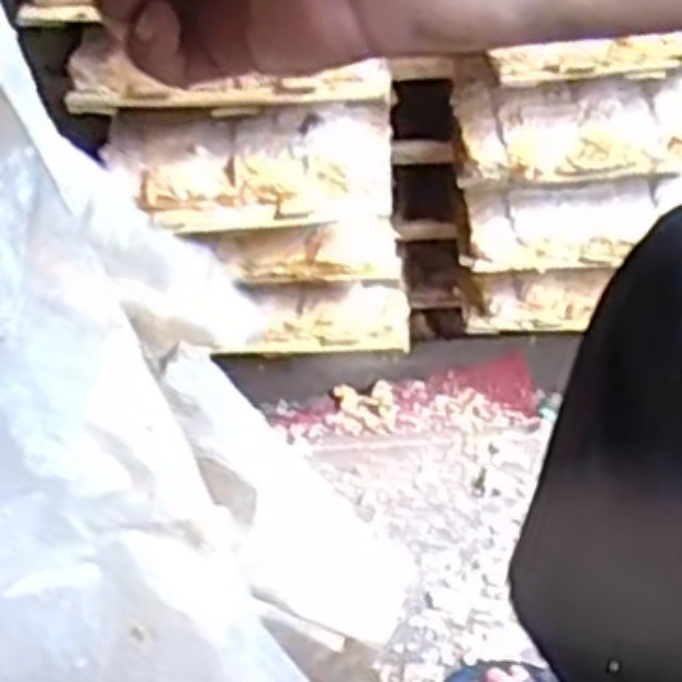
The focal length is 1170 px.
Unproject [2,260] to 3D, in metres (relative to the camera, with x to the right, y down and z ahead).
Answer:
(-0.097, -0.023, 0.353)

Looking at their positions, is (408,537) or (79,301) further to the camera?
(408,537)

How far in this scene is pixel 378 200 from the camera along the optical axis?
0.89 m

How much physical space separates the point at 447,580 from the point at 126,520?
0.59 m

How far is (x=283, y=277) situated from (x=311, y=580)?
0.24 metres

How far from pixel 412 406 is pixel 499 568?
180 mm

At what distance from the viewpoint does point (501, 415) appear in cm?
106.5

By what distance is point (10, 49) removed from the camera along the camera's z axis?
0.47 m

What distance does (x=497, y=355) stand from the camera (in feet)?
3.58

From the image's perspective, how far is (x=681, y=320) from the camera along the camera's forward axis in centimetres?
44.9

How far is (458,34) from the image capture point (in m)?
0.29

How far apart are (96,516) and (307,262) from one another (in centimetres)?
53.8

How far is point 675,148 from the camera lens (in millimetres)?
876

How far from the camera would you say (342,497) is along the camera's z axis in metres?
1.01

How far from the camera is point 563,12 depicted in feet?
0.94

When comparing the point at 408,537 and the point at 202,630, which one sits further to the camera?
the point at 408,537

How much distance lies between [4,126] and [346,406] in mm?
744

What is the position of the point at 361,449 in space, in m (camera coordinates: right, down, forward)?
(0.019, 0.098, 1.050)

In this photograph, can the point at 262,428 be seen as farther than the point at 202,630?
Yes

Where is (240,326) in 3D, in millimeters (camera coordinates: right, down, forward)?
(-51, -7, 611)
